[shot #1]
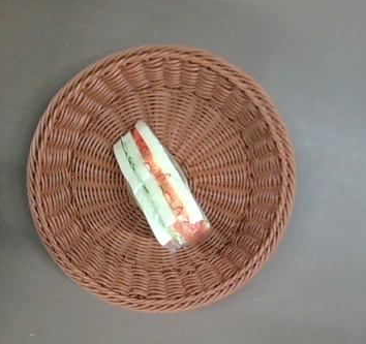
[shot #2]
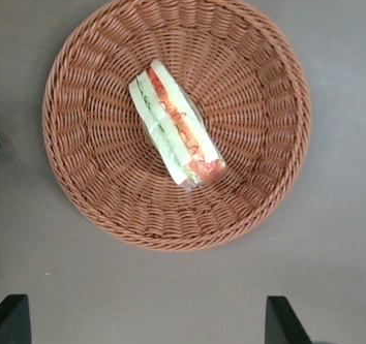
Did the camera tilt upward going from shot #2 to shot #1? yes
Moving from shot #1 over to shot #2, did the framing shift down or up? down
